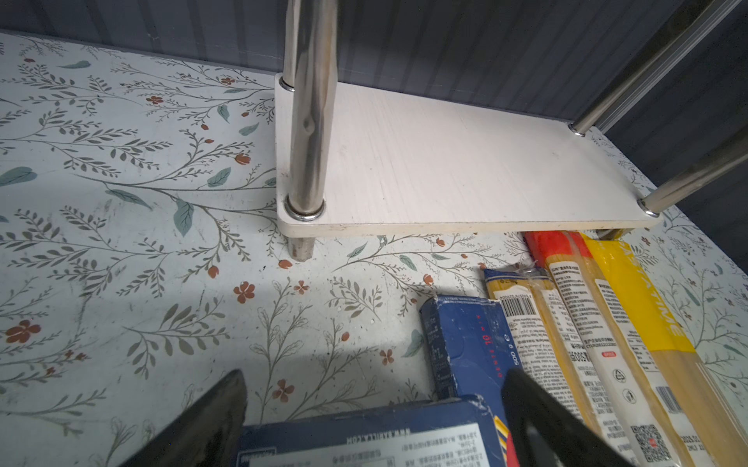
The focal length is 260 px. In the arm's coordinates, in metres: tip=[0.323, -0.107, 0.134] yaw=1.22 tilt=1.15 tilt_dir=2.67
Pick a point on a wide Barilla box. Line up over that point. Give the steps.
Wide Barilla box: at (473, 355)
Where the gripper would land: (328, 420)
Error right in the picture: about 0.105 m
Error up in the picture: about 0.037 m
Picture right, in the arm's axes = (cos(yaw), sin(yaw)) = (cos(1.22), sin(1.22)) = (0.344, 0.939)
Picture up, in the arm's axes = (-sin(yaw), cos(yaw)) = (-0.939, 0.344)
Move = error right * picture right + error up * picture up = 0.105 * (0.344, 0.939) + 0.037 * (-0.939, 0.344) = (0.001, 0.111) m
Goal = tip + move = (0.323, -0.107) + (0.001, 0.111) = (0.324, 0.004) m
Length of the move = sqrt(0.001^2 + 0.111^2) = 0.111 m
Lined up to begin with (within 0.02 m)? 0.111 >= 0.02, so no
